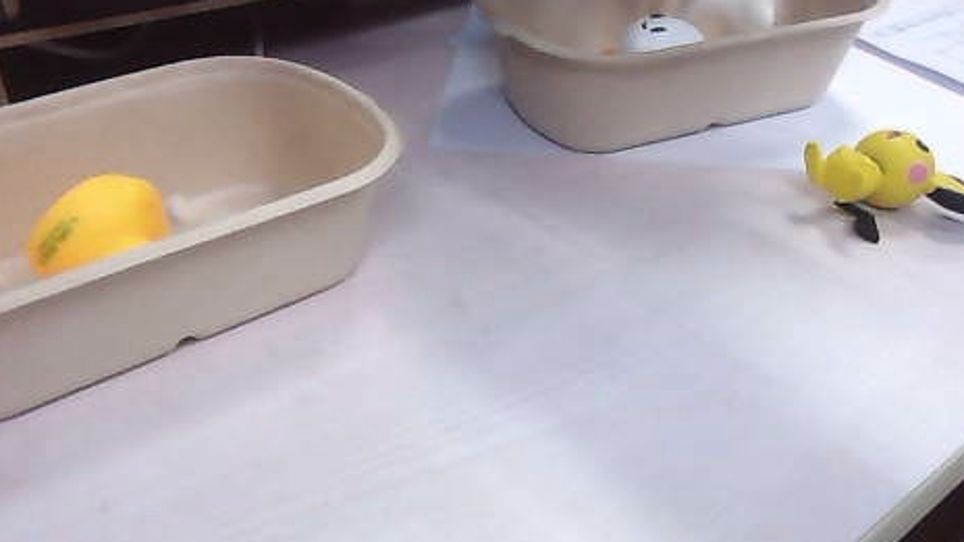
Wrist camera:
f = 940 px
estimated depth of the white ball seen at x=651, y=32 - 16.5 in
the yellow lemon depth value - 11.8 in
